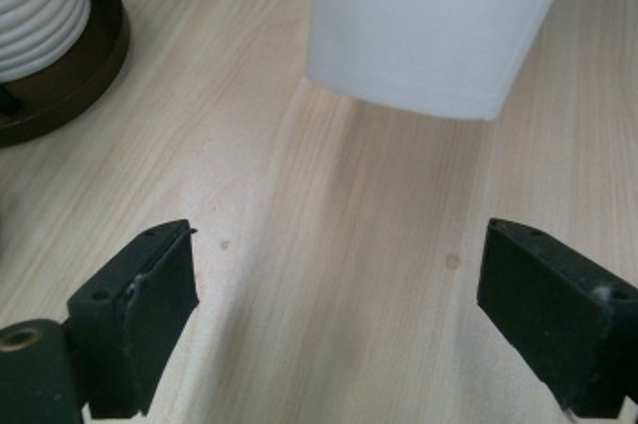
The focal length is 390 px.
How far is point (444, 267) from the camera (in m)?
0.145
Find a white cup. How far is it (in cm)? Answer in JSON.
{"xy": [425, 57], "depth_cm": 8.4}
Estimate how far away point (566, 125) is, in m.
0.175
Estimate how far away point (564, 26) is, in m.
0.200
